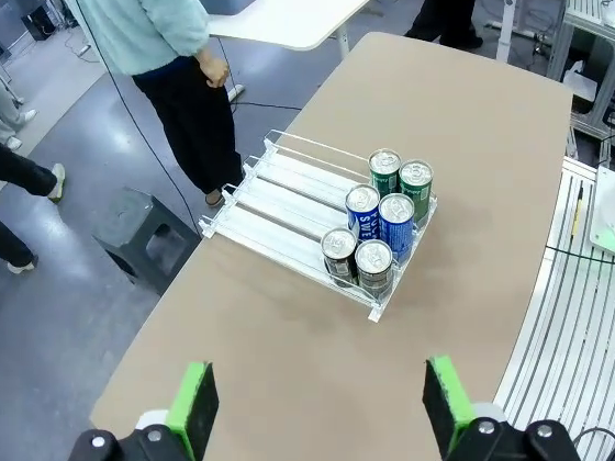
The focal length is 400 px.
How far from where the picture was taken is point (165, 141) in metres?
2.29

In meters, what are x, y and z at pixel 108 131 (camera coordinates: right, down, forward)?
(-1.397, -0.702, 2.472)

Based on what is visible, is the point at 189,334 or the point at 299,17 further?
the point at 299,17

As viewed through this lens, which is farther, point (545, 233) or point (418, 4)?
point (418, 4)

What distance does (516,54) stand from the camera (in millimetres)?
2252

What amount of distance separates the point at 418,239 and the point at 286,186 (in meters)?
0.28

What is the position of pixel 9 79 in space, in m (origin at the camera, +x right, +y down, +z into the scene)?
(-3.536, -1.810, 3.474)

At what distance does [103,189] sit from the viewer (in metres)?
2.17

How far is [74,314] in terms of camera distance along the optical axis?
1.76 metres

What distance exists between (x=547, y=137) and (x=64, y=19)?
17.548 feet

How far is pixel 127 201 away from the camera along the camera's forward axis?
1.52 metres

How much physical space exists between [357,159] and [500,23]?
255.2 centimetres

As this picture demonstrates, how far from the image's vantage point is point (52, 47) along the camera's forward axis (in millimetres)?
3719

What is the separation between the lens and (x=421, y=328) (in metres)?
0.60

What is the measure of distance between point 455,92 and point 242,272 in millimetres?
635

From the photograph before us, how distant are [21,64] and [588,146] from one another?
19.114ft

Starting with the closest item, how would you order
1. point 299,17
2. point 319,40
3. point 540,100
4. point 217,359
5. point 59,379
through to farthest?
point 217,359
point 540,100
point 319,40
point 299,17
point 59,379

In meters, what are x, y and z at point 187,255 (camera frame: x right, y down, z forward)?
(-0.558, 0.112, 1.772)

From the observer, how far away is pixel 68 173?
7.668 ft

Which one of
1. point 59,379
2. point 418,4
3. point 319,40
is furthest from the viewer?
point 418,4

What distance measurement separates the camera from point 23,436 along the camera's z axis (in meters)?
1.43

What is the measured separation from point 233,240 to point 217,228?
4.4 centimetres

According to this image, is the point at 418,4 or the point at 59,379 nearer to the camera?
the point at 59,379
